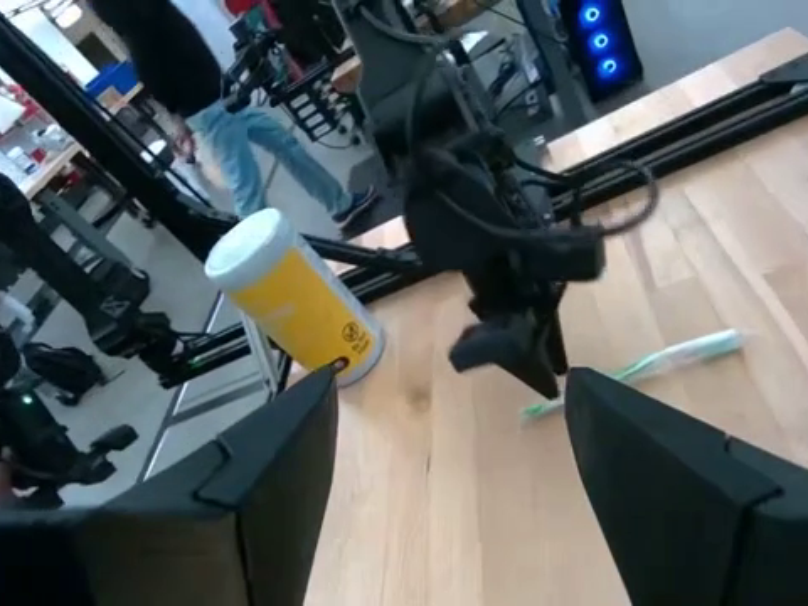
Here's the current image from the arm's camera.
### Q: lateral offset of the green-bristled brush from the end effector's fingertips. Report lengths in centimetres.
24.4 to the right

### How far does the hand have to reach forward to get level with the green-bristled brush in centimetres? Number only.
30.8

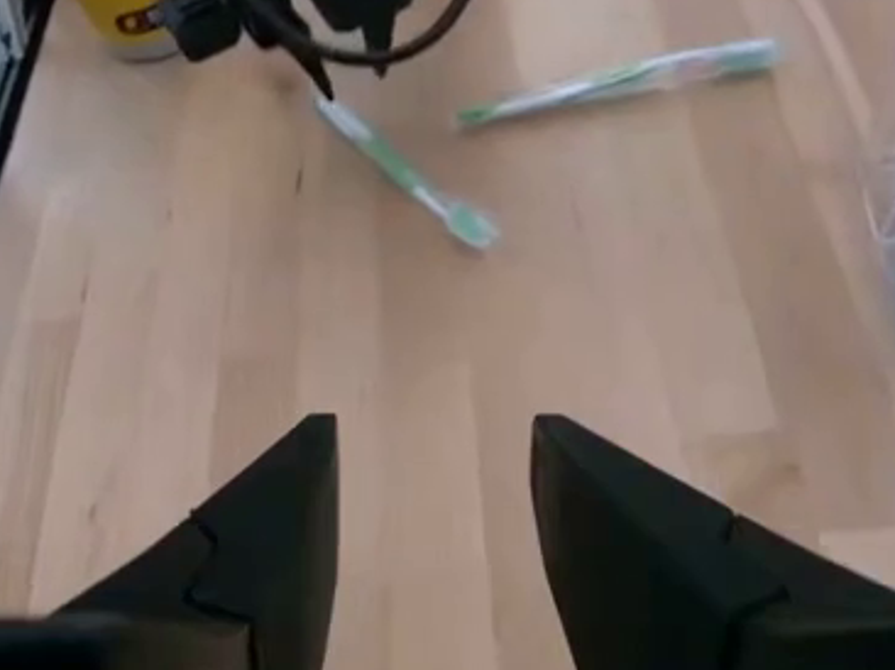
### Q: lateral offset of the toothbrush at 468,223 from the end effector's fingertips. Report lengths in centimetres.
4.4 to the right

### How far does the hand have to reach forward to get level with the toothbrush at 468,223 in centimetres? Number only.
34.4

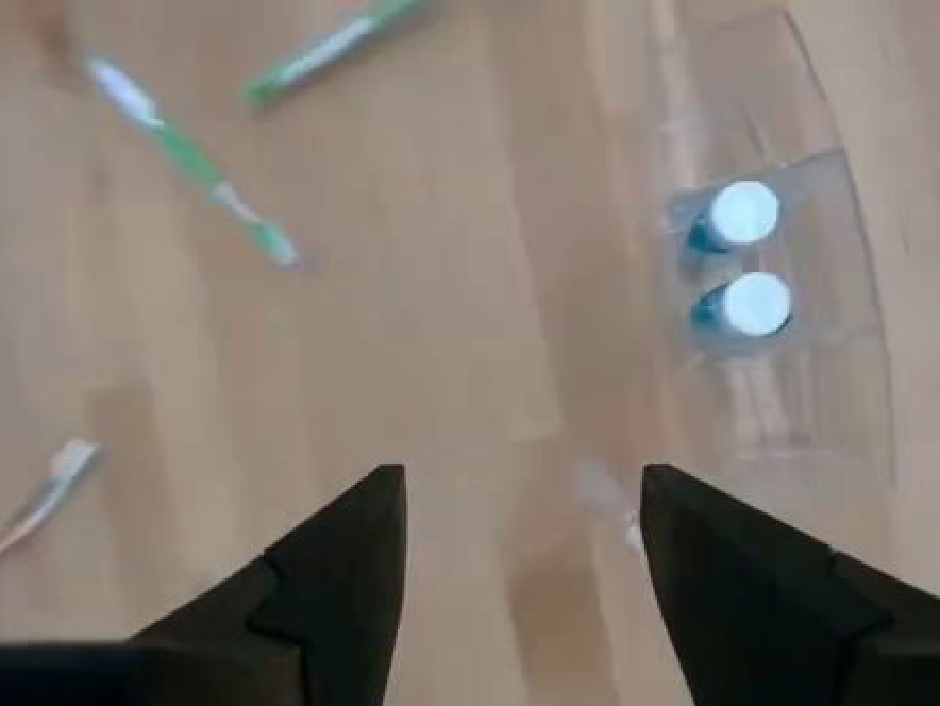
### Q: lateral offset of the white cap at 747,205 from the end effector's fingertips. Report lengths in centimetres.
8.9 to the right

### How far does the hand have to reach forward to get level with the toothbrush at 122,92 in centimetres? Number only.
33.2

